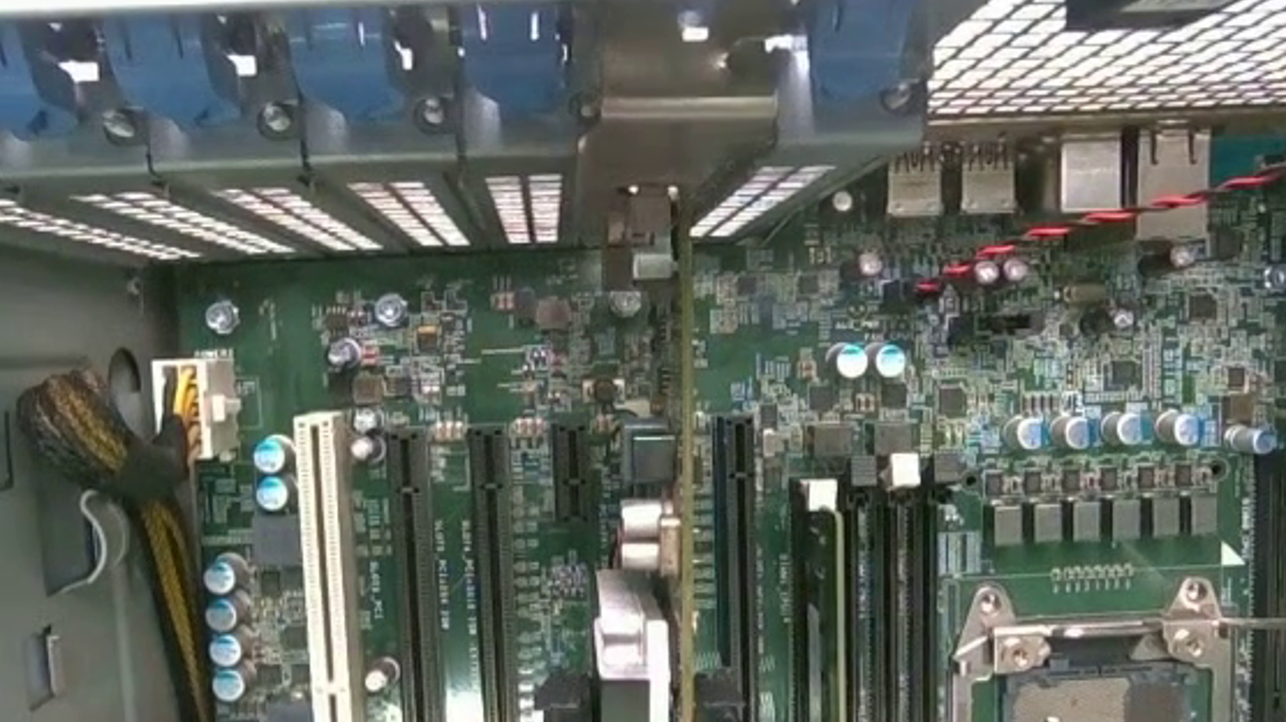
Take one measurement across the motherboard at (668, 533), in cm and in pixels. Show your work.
True span ≈ 28.0 cm
Edge pixels: (202, 533), (1282, 533)
Apparent span = 1282 − 202 = 1080 px
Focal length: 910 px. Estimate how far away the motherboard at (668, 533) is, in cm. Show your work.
Distance from the camera = focal length × true span / apparent span = 910 × 28.0 / 1080 = 23.6 cm
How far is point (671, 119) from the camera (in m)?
0.120
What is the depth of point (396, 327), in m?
0.228
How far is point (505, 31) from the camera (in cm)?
10.4
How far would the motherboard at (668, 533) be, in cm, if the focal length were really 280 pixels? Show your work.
Distance from the camera = focal length × true span / apparent span = 280 × 28.0 / 1080 = 7.3 cm
